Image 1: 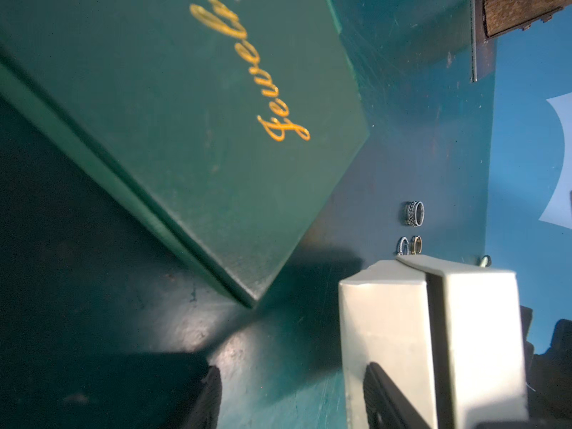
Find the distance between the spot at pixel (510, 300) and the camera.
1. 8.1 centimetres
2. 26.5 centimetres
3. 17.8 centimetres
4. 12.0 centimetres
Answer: 1
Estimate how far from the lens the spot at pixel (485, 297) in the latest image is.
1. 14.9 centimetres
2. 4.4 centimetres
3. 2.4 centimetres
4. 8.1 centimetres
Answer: 4
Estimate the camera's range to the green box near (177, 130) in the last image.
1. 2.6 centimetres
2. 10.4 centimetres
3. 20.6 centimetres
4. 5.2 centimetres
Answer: 4
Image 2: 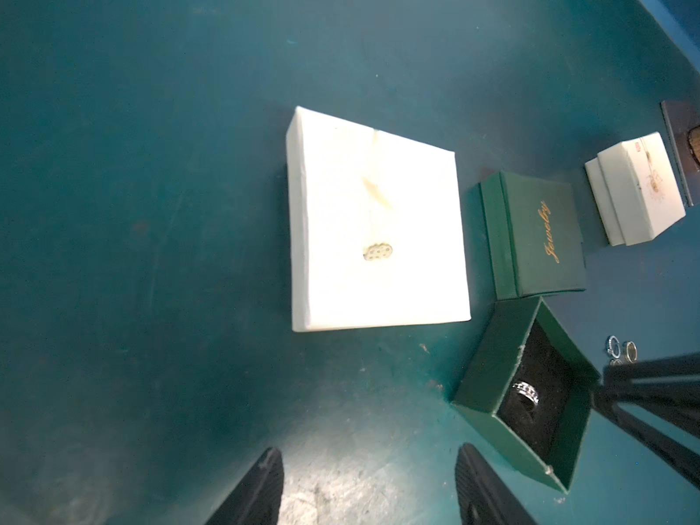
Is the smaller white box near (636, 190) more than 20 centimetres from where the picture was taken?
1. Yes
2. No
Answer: 1
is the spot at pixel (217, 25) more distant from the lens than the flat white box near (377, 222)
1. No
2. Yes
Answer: 2
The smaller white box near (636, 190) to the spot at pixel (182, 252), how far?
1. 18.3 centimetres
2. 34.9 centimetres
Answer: 2
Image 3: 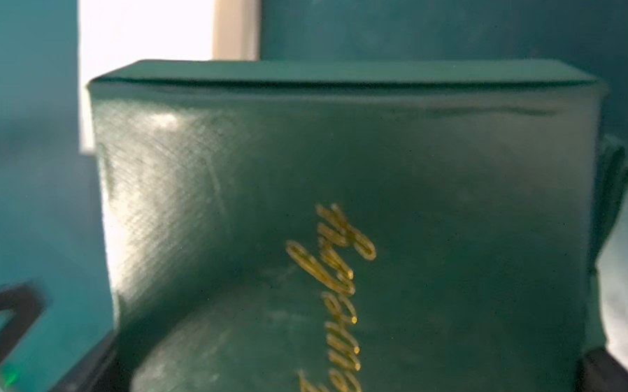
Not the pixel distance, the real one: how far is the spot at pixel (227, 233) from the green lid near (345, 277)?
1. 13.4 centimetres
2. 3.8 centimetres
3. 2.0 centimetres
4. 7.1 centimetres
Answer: 3
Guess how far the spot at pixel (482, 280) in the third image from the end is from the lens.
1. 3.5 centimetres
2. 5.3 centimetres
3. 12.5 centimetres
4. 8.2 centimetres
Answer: 4
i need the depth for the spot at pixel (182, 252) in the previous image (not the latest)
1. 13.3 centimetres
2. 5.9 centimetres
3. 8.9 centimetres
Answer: 1
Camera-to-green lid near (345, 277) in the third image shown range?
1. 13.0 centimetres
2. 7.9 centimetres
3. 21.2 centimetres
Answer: 2
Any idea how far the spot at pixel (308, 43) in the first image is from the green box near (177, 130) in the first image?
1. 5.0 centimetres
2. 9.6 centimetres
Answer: 1
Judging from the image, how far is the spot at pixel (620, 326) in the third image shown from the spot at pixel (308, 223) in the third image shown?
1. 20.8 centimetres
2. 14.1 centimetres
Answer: 2
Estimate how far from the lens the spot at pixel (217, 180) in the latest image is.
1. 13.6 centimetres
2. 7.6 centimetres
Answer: 2
